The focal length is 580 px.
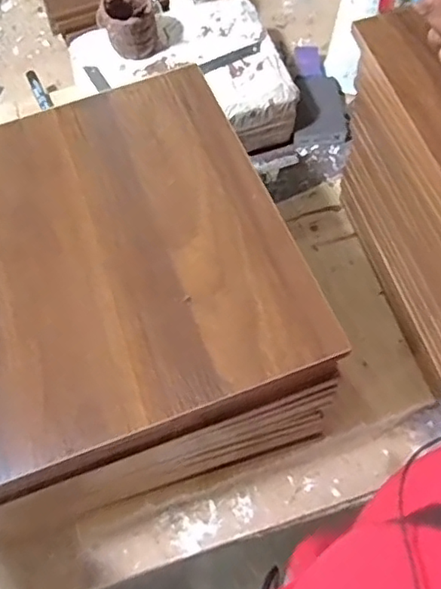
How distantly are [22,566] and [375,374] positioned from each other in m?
0.40

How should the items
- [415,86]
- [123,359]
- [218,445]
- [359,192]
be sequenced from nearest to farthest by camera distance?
[123,359] < [415,86] < [218,445] < [359,192]

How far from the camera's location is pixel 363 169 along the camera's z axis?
641 mm

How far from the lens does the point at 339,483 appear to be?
1.935 feet

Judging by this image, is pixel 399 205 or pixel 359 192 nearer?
pixel 399 205

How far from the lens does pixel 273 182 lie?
0.77m

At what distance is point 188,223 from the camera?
45.9 centimetres

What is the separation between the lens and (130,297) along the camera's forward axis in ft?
1.40

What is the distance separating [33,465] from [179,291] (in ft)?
0.50

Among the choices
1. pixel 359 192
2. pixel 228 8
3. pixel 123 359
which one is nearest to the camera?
pixel 123 359

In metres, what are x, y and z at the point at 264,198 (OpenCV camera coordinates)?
(0.035, -0.077, 0.463)

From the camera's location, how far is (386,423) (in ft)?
2.02

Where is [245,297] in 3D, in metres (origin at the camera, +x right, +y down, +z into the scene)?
(0.018, 0.001, 0.424)

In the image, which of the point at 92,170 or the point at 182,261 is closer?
the point at 182,261

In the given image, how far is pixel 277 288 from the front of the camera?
0.42 m

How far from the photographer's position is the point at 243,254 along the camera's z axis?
442mm

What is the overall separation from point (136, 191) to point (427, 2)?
264mm

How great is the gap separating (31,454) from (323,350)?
204 millimetres

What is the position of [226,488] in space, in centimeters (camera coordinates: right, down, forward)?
(0.5, 18.8, 59.0)

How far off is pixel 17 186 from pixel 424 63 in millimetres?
357

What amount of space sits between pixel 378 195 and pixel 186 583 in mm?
1058

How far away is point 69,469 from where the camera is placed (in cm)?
38.2
